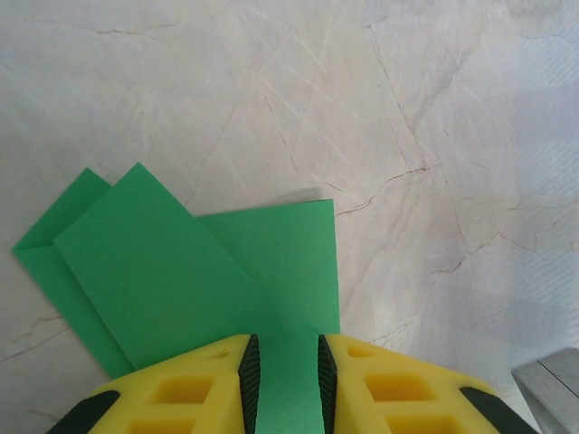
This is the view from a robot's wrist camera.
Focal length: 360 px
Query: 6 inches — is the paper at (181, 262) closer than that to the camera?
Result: yes
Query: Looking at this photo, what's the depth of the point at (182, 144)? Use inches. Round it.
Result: approx. 3 inches
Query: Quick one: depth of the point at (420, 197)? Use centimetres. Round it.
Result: approx. 14 centimetres
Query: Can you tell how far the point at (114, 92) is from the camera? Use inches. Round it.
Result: approx. 3 inches
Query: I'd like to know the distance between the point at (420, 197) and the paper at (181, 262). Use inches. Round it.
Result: approx. 4 inches
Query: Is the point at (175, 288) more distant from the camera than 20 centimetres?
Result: no
